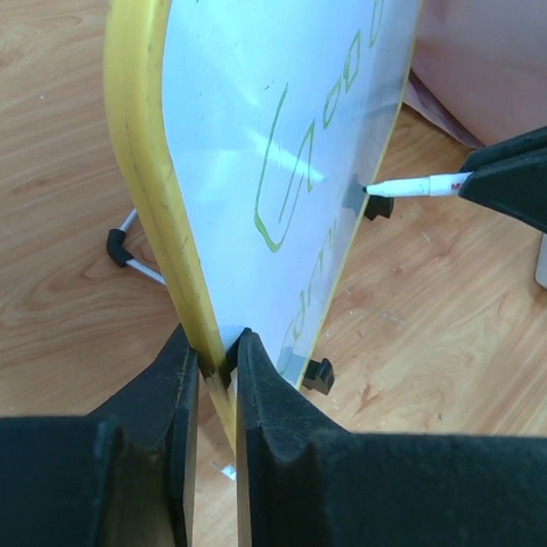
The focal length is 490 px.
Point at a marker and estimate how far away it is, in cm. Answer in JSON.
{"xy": [437, 185], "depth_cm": 22.8}
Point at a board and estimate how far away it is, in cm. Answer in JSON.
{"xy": [252, 88], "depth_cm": 9.9}
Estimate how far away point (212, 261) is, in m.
0.105
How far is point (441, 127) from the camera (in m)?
0.470
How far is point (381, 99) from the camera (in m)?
0.271
